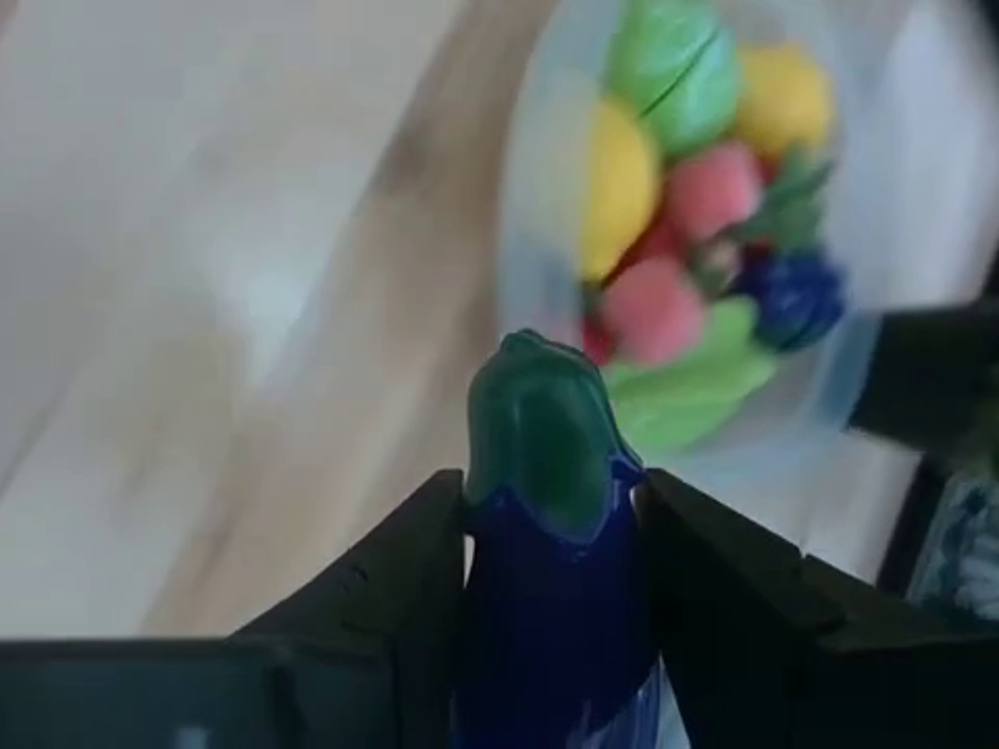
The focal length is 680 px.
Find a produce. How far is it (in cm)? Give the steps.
Position in the image: (619, 194)
Edge pixels: (615, 265), (630, 114)
Size in the image = sqrt((630 - 615)**2 + (265 - 114)**2) = 152 px
Actual size ~ 4.3 cm
Distance = focal length * actual size / size in the image = 680 * 4.3 / 152 = 19.2 cm
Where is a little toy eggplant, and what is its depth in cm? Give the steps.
Position in the image: (789, 281)
Edge pixels: (787, 254), (794, 349)
Size in the image = sqrt((794 - 787)**2 + (349 - 254)**2) = 95 px
Actual size ~ 3.3 cm
Distance = focal length * actual size / size in the image = 680 * 3.3 / 95 = 23.6 cm
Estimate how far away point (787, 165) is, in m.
0.222
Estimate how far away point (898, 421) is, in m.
0.320
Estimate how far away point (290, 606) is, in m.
0.064
